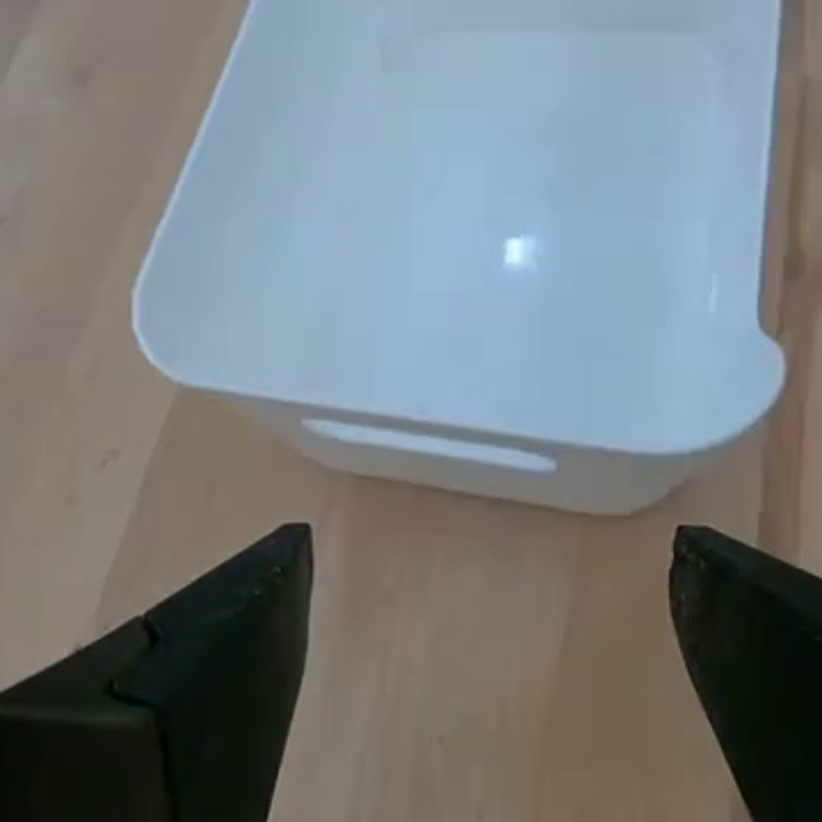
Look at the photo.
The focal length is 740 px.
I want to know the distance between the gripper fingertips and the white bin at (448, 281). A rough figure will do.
Around 15 centimetres.

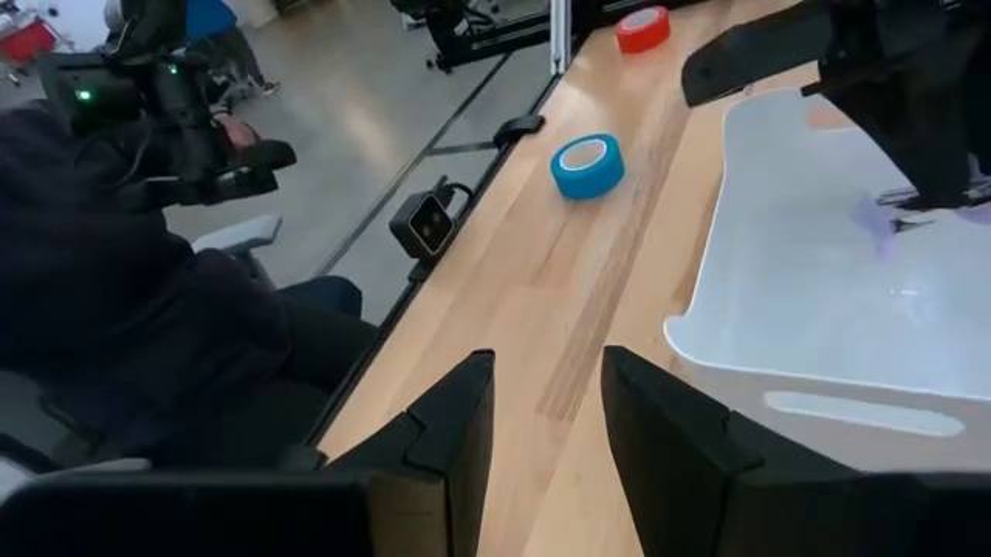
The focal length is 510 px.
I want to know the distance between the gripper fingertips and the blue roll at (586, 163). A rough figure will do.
Around 36 centimetres.

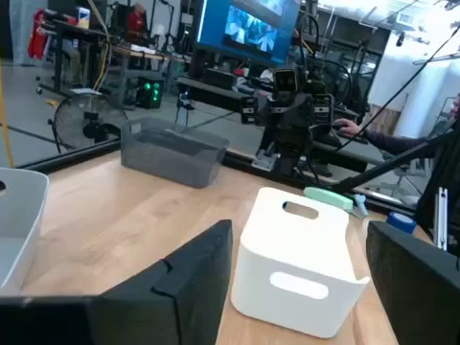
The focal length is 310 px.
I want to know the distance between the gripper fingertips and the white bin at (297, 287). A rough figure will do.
Around 23 centimetres.

